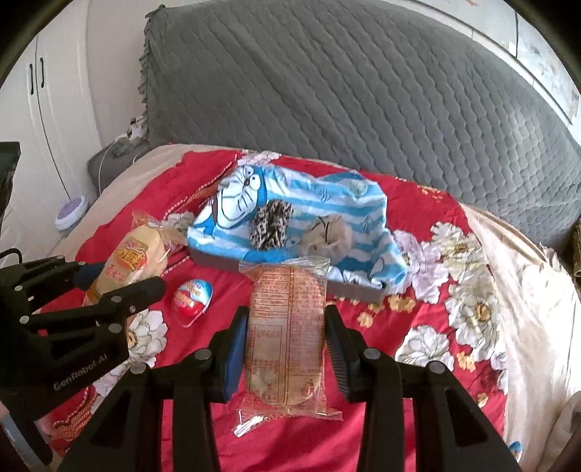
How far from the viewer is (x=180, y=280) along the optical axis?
12.53 inches

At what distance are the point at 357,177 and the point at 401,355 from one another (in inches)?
12.69

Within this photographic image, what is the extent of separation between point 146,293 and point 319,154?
2.025 ft

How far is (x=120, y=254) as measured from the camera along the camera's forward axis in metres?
0.12

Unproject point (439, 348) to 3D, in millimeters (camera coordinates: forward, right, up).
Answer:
(240, 212, -132)

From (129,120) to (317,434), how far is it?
1.52m

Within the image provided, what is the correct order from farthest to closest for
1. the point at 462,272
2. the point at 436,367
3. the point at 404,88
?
the point at 404,88
the point at 462,272
the point at 436,367

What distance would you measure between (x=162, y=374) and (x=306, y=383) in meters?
0.06

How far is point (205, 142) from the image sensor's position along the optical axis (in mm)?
649

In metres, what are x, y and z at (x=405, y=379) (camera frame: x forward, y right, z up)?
(0.062, 0.042, -0.044)

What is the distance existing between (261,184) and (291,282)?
37.3 centimetres

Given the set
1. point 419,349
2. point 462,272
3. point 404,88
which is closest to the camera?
point 419,349

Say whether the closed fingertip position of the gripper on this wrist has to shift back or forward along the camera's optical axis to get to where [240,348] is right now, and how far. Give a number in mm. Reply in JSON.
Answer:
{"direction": "back", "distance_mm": 39}

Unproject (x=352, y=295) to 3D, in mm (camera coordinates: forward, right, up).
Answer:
(301, 90, -57)

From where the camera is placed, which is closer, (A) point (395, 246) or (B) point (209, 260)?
(A) point (395, 246)

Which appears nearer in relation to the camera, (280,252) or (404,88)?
(280,252)

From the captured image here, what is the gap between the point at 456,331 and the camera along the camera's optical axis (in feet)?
0.83

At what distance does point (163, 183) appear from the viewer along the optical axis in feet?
1.49

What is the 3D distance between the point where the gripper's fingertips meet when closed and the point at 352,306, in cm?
19.5

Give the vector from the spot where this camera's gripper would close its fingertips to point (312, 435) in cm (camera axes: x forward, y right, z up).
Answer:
(5.4, 2.5, -16.1)

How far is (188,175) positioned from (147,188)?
10.8 cm

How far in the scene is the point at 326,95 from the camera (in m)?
0.49

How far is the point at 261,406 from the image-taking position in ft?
0.29

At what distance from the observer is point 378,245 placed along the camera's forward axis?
12.84 inches

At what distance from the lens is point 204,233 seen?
0.33 metres

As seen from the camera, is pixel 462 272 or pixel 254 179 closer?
pixel 462 272

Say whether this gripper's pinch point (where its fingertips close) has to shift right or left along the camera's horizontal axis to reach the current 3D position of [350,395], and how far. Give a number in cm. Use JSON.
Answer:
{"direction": "right", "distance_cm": 2.0}
